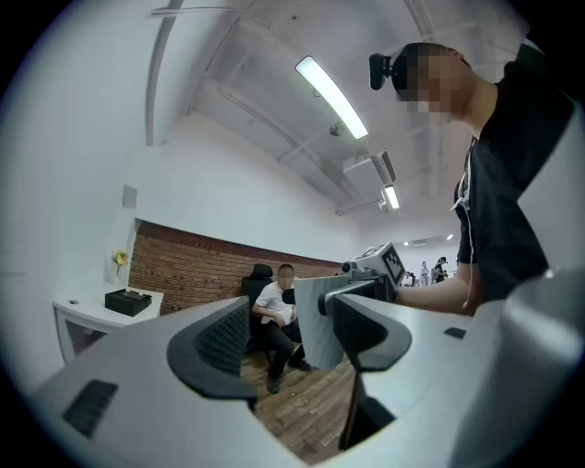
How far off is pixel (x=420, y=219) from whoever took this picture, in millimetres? Its depth is about 3140 millimetres.
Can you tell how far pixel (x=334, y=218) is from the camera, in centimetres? It's about 336.0 centimetres away.
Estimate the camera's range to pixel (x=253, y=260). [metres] 1.842 metres.
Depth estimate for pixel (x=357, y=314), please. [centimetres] Somewhere near 6.3 centimetres.
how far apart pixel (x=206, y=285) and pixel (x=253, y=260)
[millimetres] It comes to 688 millimetres.
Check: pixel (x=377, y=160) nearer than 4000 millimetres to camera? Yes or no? yes
